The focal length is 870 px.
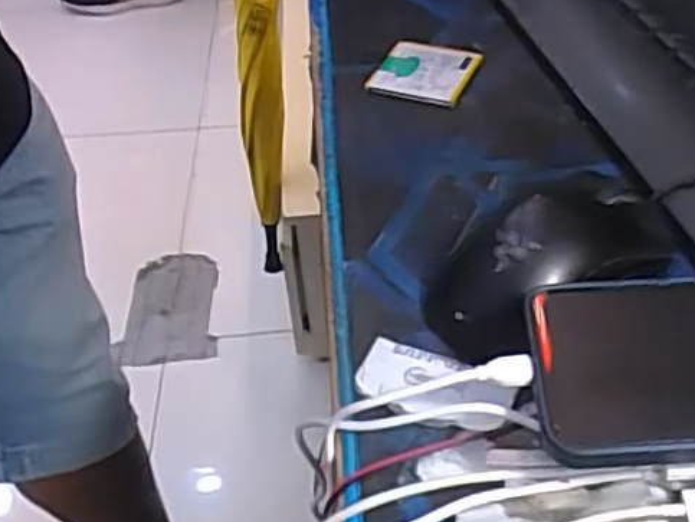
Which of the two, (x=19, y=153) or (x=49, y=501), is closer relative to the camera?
(x=19, y=153)

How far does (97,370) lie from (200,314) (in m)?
0.718

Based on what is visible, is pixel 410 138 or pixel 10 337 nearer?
pixel 410 138

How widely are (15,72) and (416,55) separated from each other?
34.0 centimetres

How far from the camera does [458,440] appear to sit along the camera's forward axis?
0.355m

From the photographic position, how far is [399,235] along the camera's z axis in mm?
454

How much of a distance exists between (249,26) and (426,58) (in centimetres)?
65.4

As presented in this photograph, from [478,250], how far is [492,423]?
0.291 ft

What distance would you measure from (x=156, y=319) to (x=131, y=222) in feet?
1.359

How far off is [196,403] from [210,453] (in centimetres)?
8.7

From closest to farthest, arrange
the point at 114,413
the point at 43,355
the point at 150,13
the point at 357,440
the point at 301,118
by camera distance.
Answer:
1. the point at 357,440
2. the point at 43,355
3. the point at 114,413
4. the point at 301,118
5. the point at 150,13

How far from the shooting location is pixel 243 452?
1475mm

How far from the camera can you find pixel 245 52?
119.8cm

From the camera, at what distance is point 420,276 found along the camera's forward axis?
0.424 meters

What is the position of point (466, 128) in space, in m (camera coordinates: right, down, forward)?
(0.072, -0.080, 0.514)

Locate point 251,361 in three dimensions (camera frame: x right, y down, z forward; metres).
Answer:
(-0.159, 0.166, 1.491)

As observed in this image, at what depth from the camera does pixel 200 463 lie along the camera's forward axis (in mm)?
1491

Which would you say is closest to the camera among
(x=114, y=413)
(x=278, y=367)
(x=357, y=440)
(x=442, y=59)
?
(x=357, y=440)

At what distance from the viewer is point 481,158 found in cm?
49.1

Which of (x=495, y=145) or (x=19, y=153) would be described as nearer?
(x=495, y=145)

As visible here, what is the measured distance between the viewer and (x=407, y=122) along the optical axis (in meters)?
0.526

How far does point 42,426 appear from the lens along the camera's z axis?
2.816 ft

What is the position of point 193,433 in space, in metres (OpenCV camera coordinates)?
(-0.252, 0.283, 1.495)
